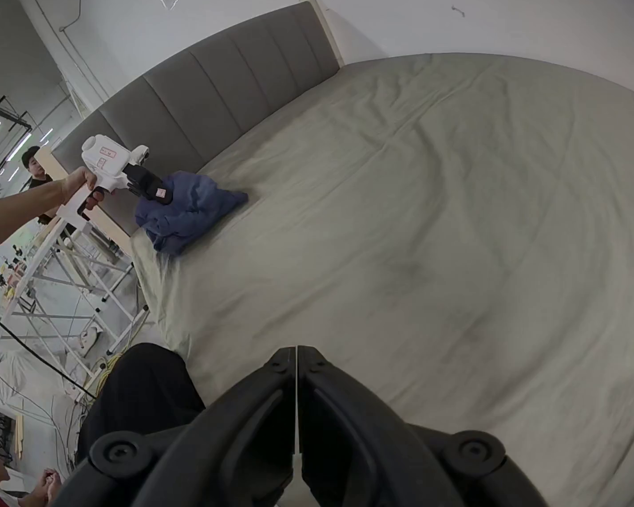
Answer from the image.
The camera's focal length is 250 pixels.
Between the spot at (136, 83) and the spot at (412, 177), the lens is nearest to the spot at (412, 177).
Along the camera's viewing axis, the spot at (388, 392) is 18 cm out.
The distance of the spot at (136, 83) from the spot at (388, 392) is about 84 cm.
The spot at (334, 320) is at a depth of 24 cm.
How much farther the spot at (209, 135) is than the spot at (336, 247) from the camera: 38 cm.
